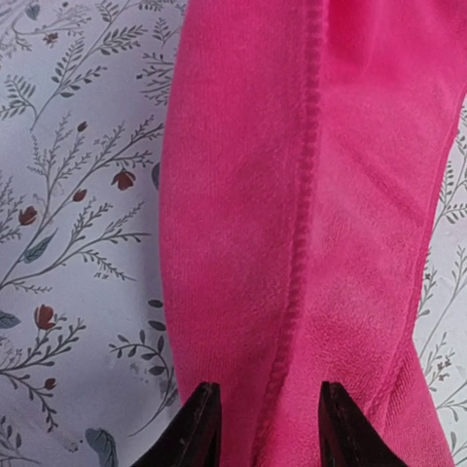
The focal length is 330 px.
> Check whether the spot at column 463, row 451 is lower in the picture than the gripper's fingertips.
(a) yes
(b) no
a
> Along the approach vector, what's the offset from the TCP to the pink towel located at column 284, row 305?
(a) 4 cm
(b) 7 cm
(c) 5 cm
a
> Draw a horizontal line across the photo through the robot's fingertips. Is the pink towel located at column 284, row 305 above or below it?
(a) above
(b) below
a
